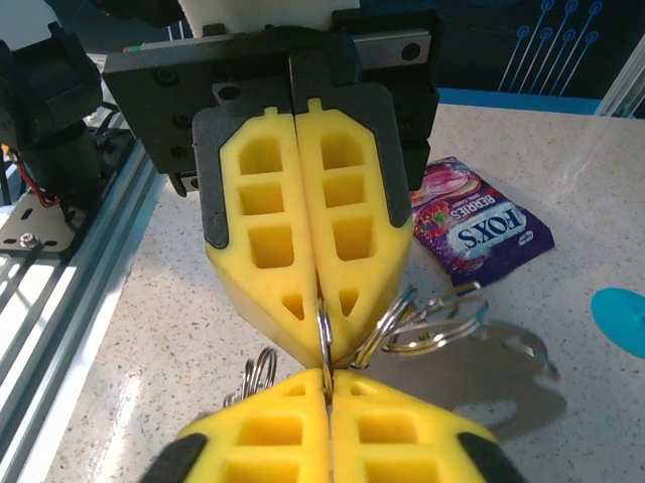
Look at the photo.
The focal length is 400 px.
Along the approach axis, how far is the purple snack wrapper ahead of the jaws? Use a full sentence. -> In the gripper's forward direction, the gap from the tips to the purple snack wrapper measures 27.2 cm.
Must the jaws be moved left so they line up with the purple snack wrapper? -> No
